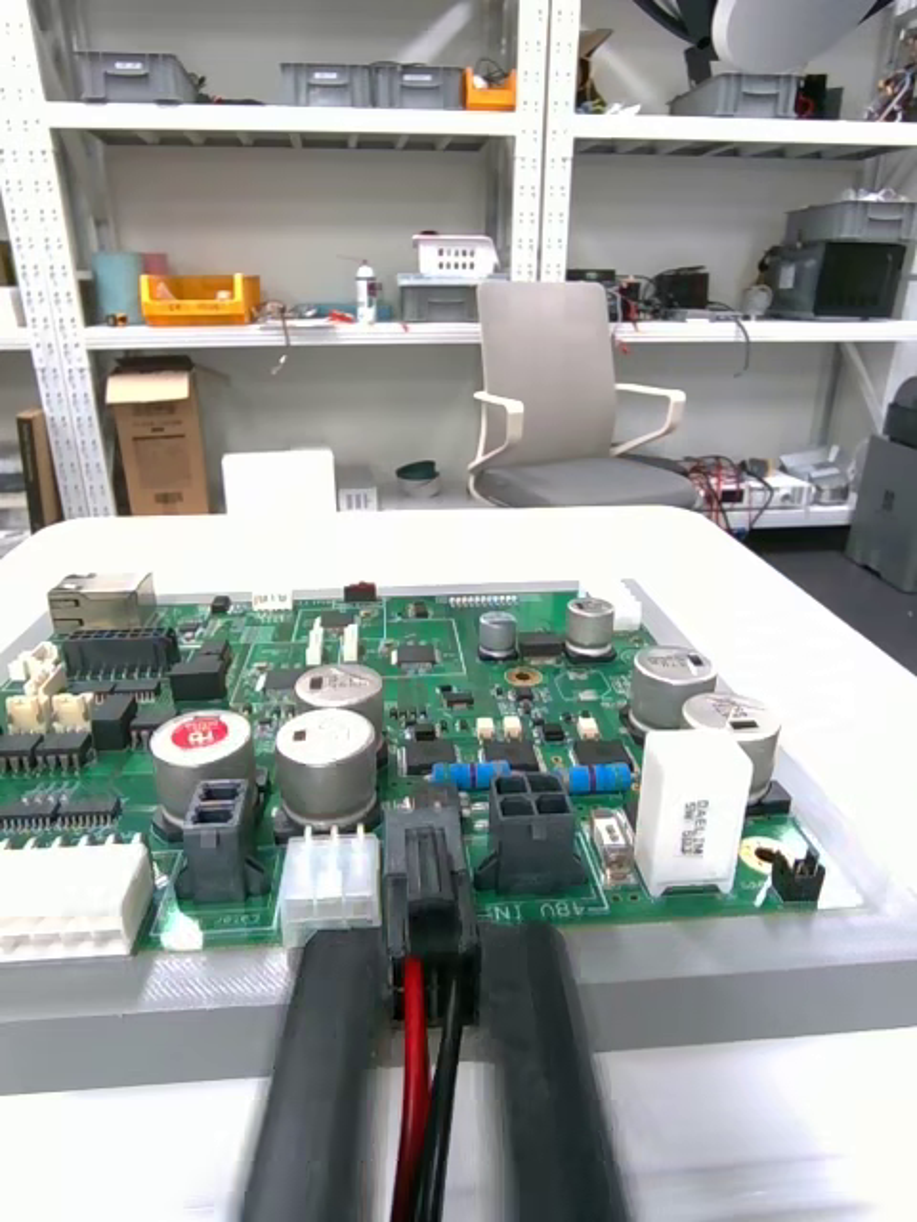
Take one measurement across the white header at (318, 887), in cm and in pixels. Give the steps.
Physical span ~ 1.5 cm
Edges: (279, 889), (378, 886)
Apparent span = sqrt((378 - 279)**2 + (889 - 886)**2) = 99 px
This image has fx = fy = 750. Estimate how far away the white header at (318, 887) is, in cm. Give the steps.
Distance = focal length * physical span / apparent span = 750 * 1.5 / 99 = 11.4 cm
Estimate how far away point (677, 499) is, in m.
1.918
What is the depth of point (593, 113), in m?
2.264
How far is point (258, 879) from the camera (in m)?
0.123
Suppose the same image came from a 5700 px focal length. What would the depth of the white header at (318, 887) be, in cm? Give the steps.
Distance = focal length * physical span / apparent span = 5700 * 1.5 / 99 = 86.4 cm
